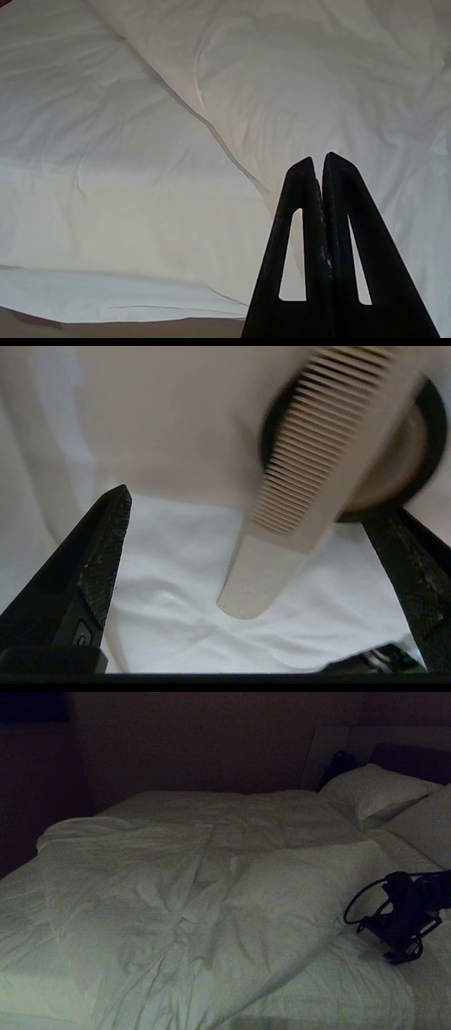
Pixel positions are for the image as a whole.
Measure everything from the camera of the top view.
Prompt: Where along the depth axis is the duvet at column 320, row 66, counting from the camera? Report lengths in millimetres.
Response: Looks like 451 mm.

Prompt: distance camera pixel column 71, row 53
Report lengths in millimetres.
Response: I'd estimate 697 mm.

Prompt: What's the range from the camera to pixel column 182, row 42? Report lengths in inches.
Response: Roughly 20.4 in.

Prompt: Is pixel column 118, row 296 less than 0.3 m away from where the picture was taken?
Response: No

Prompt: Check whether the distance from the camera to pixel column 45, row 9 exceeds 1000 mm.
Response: No

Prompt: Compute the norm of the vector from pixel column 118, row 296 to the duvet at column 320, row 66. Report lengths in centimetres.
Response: About 42.7 cm apart.

